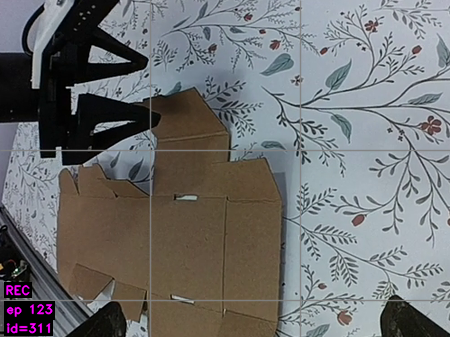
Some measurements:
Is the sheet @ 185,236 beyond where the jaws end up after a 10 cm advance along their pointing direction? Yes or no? yes
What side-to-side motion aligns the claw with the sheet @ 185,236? 6.4 cm to the left
